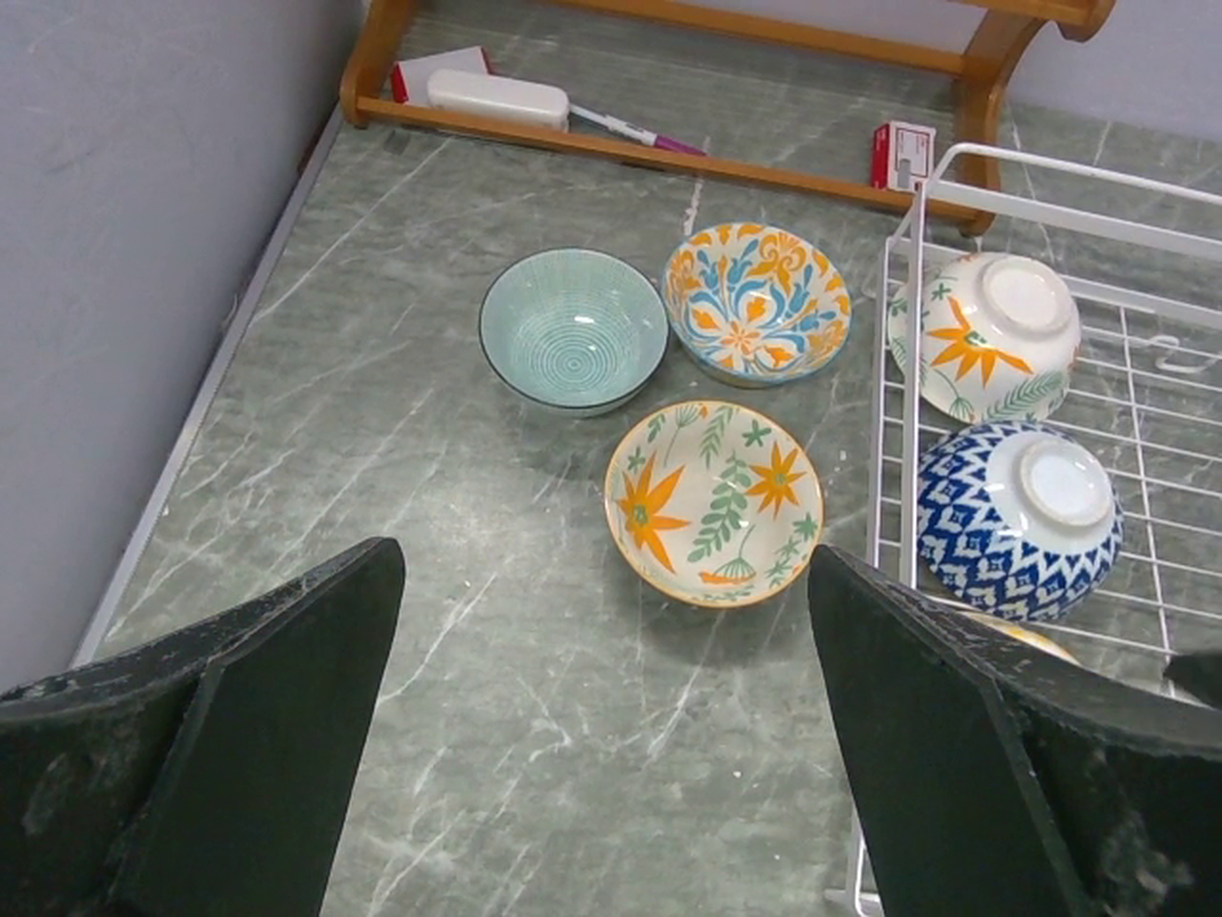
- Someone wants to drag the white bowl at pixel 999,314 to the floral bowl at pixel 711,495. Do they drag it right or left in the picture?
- left
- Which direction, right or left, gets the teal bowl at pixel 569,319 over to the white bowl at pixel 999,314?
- right
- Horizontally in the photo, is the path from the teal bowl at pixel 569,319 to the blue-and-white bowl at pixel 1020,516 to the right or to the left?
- right
